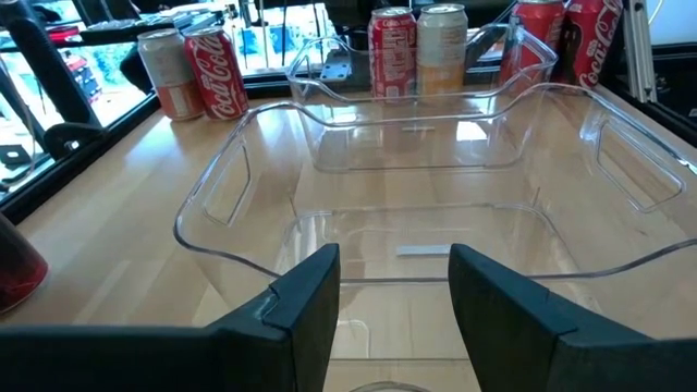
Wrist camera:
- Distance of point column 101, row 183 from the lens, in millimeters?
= 414
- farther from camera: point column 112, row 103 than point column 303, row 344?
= Yes
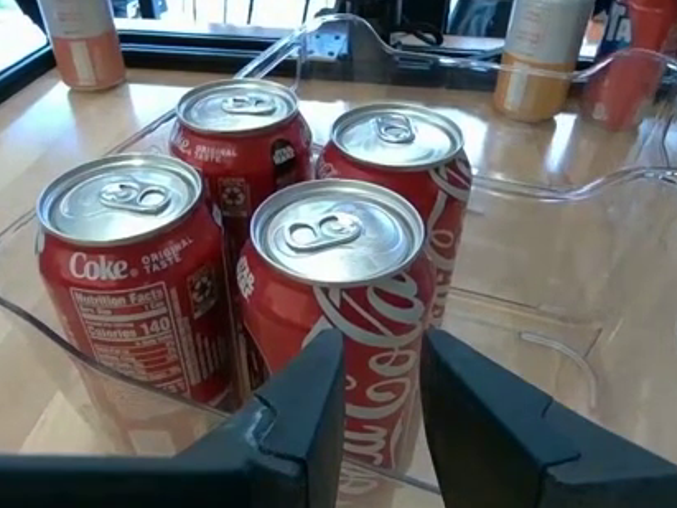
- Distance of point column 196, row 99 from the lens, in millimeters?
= 231
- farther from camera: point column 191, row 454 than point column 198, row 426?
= No
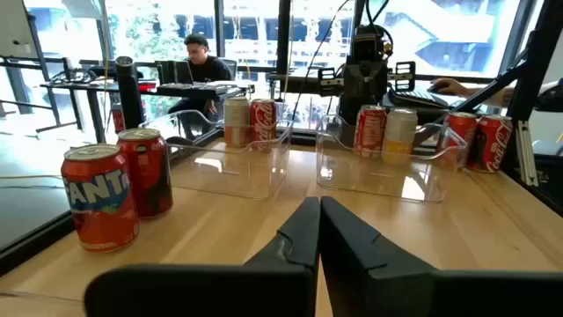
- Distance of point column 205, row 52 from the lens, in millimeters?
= 2585
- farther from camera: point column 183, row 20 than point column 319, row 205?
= Yes
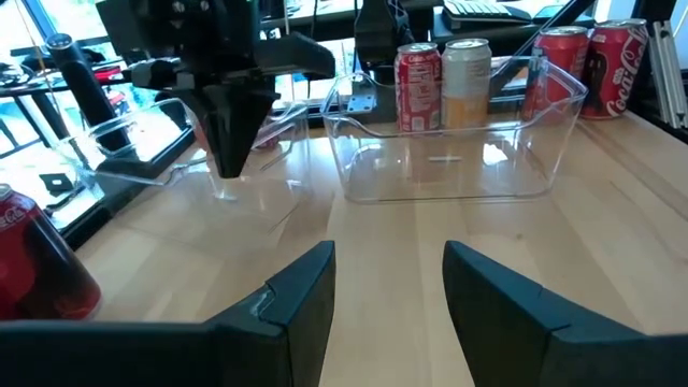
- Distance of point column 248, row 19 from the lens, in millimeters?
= 247
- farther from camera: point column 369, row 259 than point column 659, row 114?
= No
